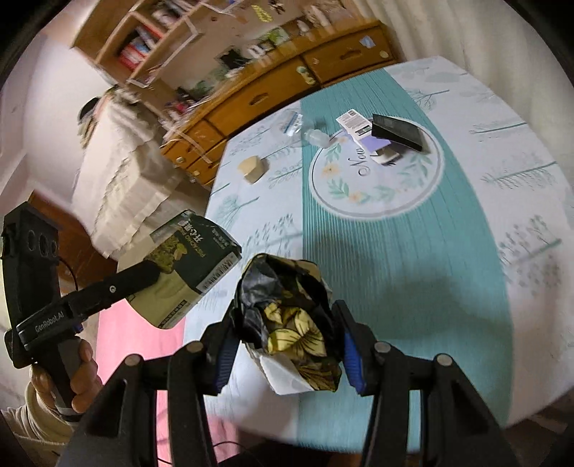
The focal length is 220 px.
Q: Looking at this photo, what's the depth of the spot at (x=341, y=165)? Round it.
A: Roughly 12 inches from the viewpoint.
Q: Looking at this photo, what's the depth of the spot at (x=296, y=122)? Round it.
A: Roughly 14 inches from the viewpoint.
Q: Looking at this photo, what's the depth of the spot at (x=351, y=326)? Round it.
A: Roughly 4 inches from the viewpoint.
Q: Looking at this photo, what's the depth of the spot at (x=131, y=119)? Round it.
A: Roughly 33 inches from the viewpoint.
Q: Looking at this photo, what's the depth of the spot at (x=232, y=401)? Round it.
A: Roughly 9 inches from the viewpoint.
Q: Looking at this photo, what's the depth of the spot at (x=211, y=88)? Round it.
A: Roughly 43 inches from the viewpoint.
